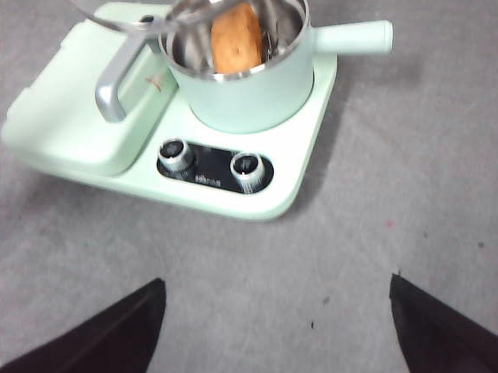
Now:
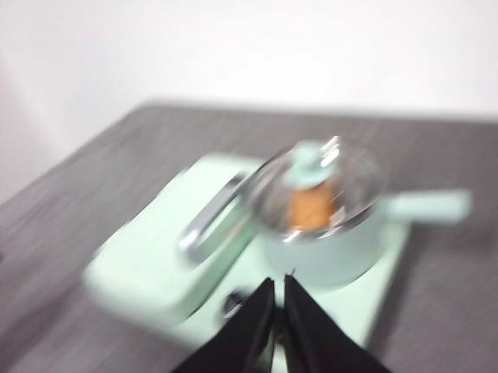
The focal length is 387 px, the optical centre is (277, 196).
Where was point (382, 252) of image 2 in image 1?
[312, 89]
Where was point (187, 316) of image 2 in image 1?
[123, 171]
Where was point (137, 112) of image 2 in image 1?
out of view
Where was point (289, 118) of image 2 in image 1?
out of view
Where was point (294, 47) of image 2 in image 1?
out of view
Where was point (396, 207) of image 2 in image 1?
[322, 37]
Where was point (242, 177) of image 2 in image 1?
[155, 16]
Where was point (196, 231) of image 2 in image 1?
[112, 82]
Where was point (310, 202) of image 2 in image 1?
[235, 38]
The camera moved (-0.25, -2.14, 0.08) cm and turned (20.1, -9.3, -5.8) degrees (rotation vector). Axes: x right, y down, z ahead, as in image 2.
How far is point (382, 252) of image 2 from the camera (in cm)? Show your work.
Same point in image 1: (312, 89)
Lens distortion: small
Without the rotation = (312, 89) rotated by (-20.1, 9.3, 5.8) degrees = (379, 234)
Disparity in y = 234 − 252 = -18 px
Pixels from centre = 234 − 196 = 38 px
Depth = (focal length × move down − pixels from centre × move ahead) / disparity = (387 × (-2.14) − 38 × 0.08) / (-18) = (-828.18 − 3.04) / (-18) = -831.22 / (-18) = 46.2 cm
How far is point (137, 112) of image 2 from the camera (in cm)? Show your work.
Same point in image 1: out of view, so can't triangulate
Depth by eye ≈ 106.9 cm
